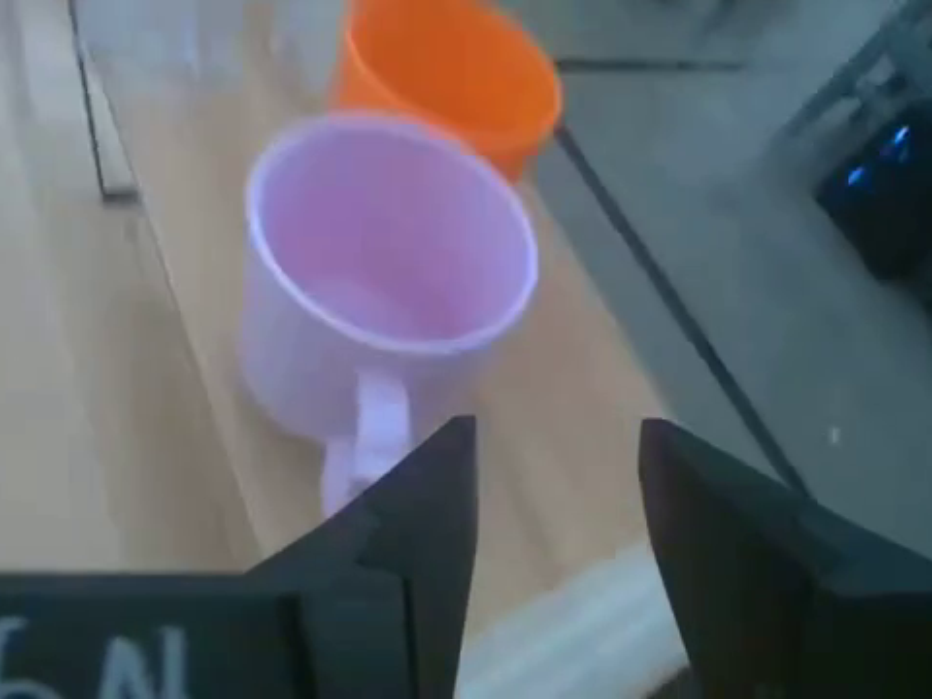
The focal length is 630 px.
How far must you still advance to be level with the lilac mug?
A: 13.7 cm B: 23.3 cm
A: 13.7 cm
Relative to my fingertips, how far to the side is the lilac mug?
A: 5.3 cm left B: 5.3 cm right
A: 5.3 cm left
